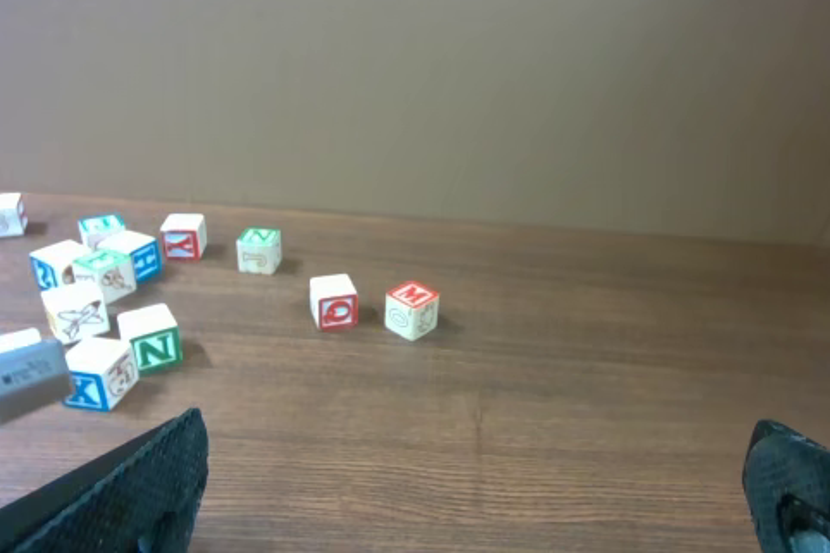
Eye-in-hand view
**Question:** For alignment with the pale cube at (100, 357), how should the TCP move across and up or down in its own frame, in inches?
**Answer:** left by 8.8; down by 5.0

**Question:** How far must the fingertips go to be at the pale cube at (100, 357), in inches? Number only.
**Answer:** 12.8

